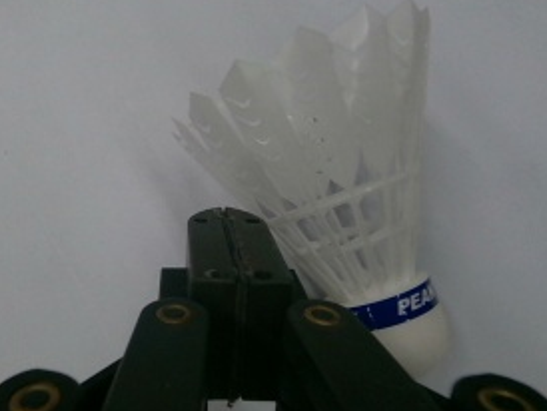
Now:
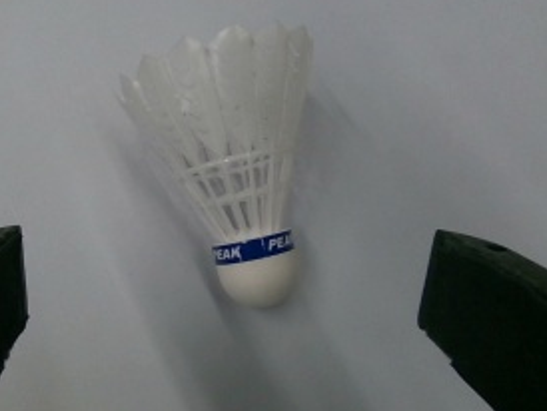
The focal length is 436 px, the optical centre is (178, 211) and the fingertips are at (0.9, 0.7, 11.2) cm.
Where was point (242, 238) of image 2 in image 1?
[374, 296]
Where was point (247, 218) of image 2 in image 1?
[384, 266]
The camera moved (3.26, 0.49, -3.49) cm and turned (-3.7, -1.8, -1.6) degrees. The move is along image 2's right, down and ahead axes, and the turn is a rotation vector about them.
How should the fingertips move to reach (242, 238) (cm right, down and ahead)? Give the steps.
Match in image 1: (374, 296)
Lens distortion: small
Corrected for the turn = (374, 296) rotated by (3.7, 1.8, 1.6) degrees = (386, 274)
Disparity in x = 386 - 242 = 144 px
Pixels from centre = 386 - 178 = 208 px
Depth = (focal length * move right - pixels from centre * move ahead) / disparity = (436 * 3.26 - 208 * (-3.49)) / 144 = (1421.36 - (-725.92)) / 144 = 2147.28 / 144 = 14.9 cm
Right of the camera = (x - centre x) * depth / focal length = (242 - 178) * 14.9 / 436 = 2.2 cm
Down from the camera = (y - centre y) * depth / focal length = (238 - 211) * 14.9 / 436 = 0.9 cm
From the fingertips = (right, down, depth) - fingertips = (2.2, 0.9, 14.9) - (0.9, 0.7, 11.2) = (1.3, 0.2, 3.7) cm
Between the fingers? no
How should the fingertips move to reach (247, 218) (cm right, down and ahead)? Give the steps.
Match in image 1: (384, 266)
Lens distortion: small
Corrected for the turn = (384, 266) rotated by (3.7, 1.8, 1.6) degrees = (398, 244)
Disparity in x = 398 - 247 = 151 px
Pixels from centre = 398 - 178 = 220 px
Depth = (focal length * move right - pixels from centre * move ahead) / disparity = (436 * 3.26 - 220 * (-3.49)) / 151 = (1421.36 - (-767.8)) / 151 = 2189.16 / 151 = 14.5 cm
Right of the camera = (x - centre x) * depth / focal length = (247 - 178) * 14.5 / 436 = 2.3 cm
Down from the camera = (y - centre y) * depth / focal length = (218 - 211) * 14.5 / 436 = 0.2 cm
From the fingertips = (right, down, depth) - fingertips = (2.3, 0.2, 14.5) - (0.9, 0.7, 11.2) = (1.4, -0.5, 3.3) cm
Between the fingers? no
